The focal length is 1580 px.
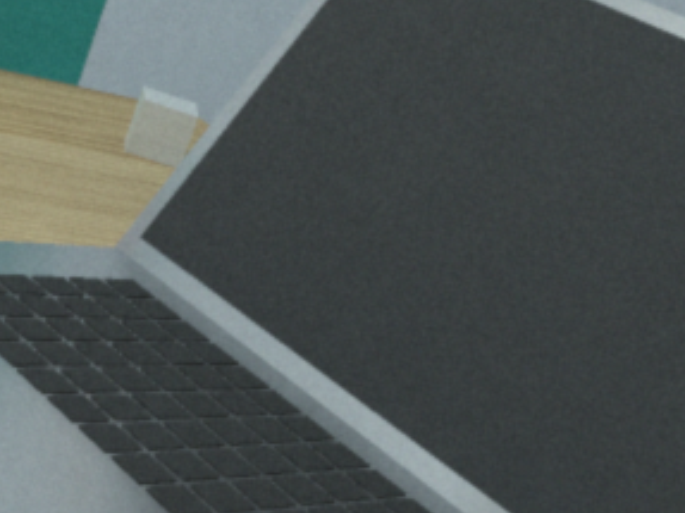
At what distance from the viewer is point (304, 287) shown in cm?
65.2

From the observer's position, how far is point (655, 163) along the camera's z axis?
60.4 centimetres

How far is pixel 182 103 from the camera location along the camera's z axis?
3.063 ft

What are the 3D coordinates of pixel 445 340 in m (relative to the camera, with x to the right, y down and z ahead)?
(0.039, 0.031, 0.611)

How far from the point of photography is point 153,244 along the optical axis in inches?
27.51

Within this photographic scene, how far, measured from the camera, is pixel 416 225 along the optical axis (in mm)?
640

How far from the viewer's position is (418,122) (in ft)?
2.174

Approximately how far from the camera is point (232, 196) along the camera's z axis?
690 millimetres

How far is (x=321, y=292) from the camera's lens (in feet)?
2.122

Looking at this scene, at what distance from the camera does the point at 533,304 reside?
60.1cm
